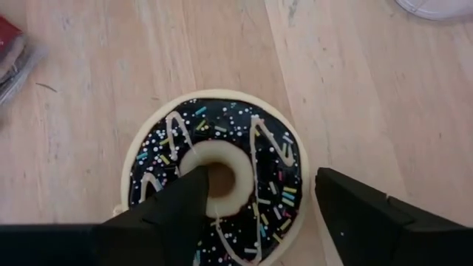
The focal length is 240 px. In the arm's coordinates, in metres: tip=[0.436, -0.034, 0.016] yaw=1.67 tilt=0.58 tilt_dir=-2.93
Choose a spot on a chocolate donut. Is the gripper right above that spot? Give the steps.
Chocolate donut: at (215, 177)
Spot straight below the gripper: (260, 174)
Gap right in the picture ≈ -0.019 m
Gap up in the picture ≈ -0.002 m
Picture right, in the arm's axes = (cos(yaw), sin(yaw)) = (cos(1.67), sin(1.67)) = (-0.099, 0.995)
Picture up, in the arm's axes = (-sin(yaw), cos(yaw)) = (-0.995, -0.099)
Move = gap right · picture right + gap up · picture up = -0.019 · (-0.099, 0.995) + (-0.002) · (-0.995, -0.099) = (0.004, -0.019) m
Goal = tip + move = (0.436, -0.034) + (0.004, -0.019) = (0.440, -0.053) m
Length of the move = √(0.004² + (-0.019)²) = 0.019 m
Lined up (within 0.02 m)? 0.019 < 0.02, so yes
